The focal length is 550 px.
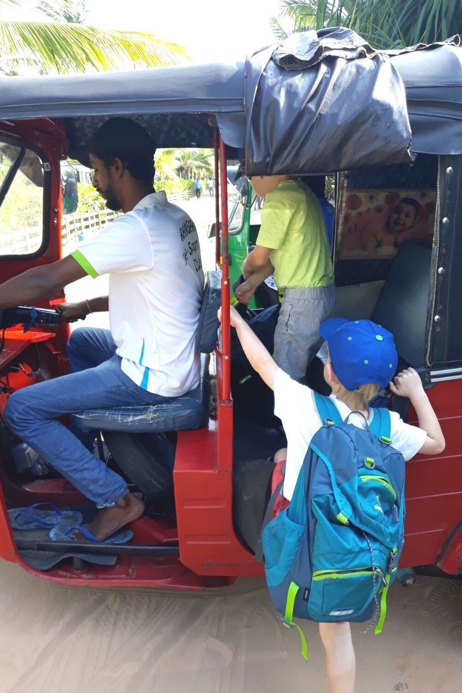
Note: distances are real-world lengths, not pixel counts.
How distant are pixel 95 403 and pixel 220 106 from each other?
123cm

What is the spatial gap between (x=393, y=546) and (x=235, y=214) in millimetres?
5746

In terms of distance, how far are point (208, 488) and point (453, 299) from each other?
104cm

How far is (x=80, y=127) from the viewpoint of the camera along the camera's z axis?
2890 millimetres

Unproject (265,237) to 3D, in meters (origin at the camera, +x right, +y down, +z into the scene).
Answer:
(0.15, -0.48, 2.39)

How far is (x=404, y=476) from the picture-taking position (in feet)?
5.78

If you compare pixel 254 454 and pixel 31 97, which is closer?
pixel 31 97

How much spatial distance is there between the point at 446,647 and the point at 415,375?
4.14ft

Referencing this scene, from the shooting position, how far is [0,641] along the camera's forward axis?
2268 millimetres

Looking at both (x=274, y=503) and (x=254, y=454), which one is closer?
(x=274, y=503)

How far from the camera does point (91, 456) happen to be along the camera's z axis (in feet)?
7.49

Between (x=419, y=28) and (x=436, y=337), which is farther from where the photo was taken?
(x=419, y=28)

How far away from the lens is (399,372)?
6.92ft

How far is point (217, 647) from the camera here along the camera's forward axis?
2243mm

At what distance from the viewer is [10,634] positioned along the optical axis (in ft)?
7.57

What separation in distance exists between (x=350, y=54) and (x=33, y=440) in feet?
5.88

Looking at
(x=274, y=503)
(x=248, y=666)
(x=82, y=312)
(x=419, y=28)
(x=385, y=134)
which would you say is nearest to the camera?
(x=385, y=134)

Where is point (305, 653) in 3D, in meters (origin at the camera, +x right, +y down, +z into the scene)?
(0.23, 0.96, 1.72)

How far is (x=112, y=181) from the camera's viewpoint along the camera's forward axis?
224 centimetres

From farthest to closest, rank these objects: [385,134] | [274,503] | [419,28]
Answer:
[419,28], [274,503], [385,134]

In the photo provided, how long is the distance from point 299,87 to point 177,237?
799 mm

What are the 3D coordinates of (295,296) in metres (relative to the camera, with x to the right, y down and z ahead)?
(0.29, -0.22, 2.44)

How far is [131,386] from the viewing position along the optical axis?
7.20 ft
